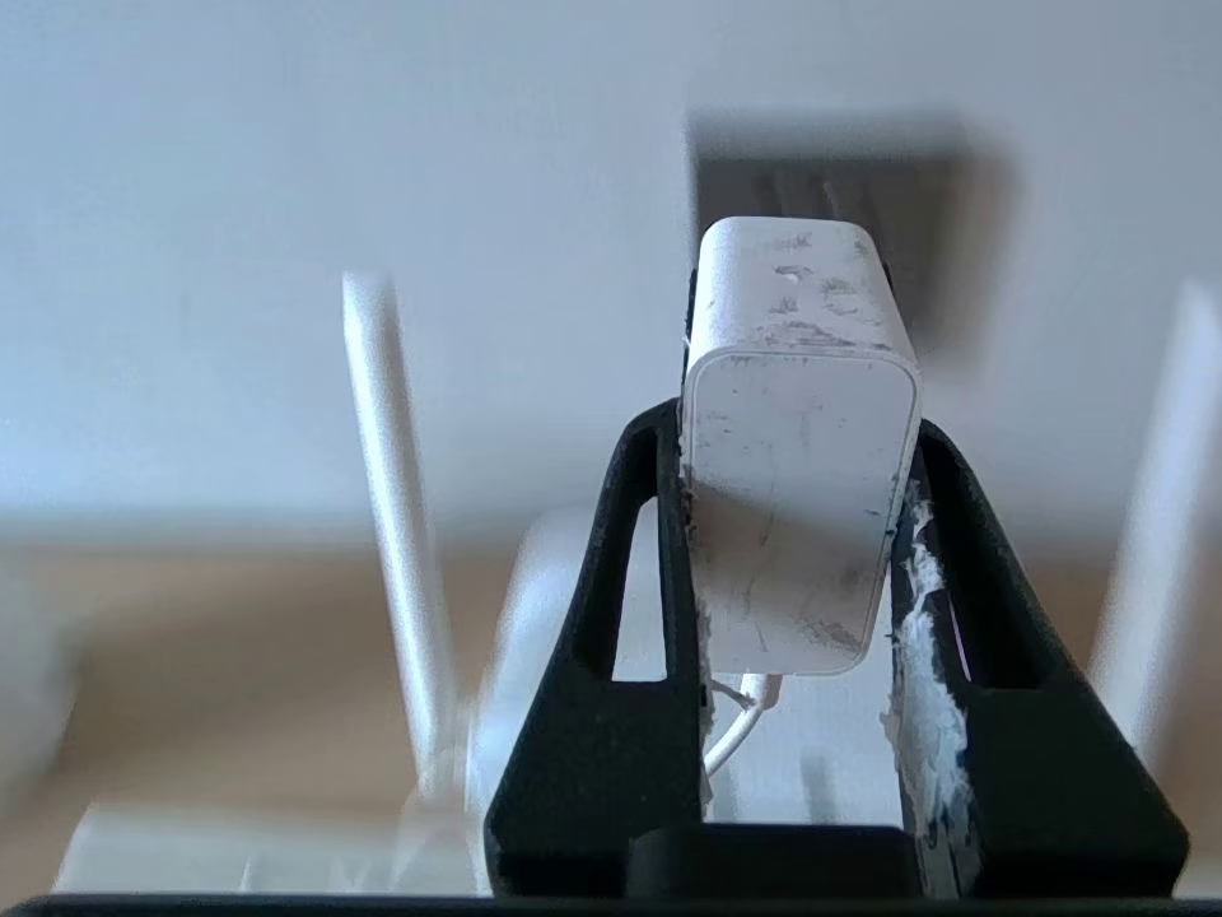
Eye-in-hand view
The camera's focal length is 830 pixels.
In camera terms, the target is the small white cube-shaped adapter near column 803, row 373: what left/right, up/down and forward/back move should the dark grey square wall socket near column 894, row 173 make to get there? 5.2 cm to the left, then 9.1 cm down, then 18.4 cm back.
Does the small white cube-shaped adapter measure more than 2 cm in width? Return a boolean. True
